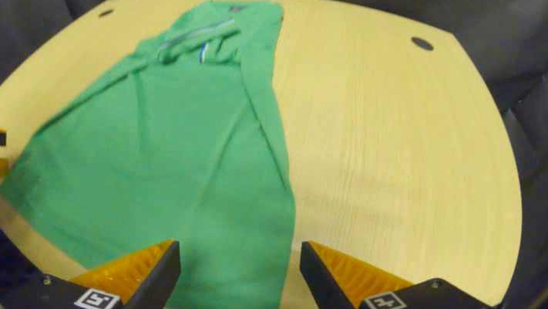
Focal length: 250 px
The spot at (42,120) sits two hundred fifty-one millimetres from the camera.
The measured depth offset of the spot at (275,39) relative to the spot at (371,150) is one hundred five millimetres.
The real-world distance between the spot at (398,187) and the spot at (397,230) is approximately fifty-one millimetres.
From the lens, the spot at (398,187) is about two hundred thirty millimetres away.
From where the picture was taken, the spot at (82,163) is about two hundred twenty-one millimetres away.
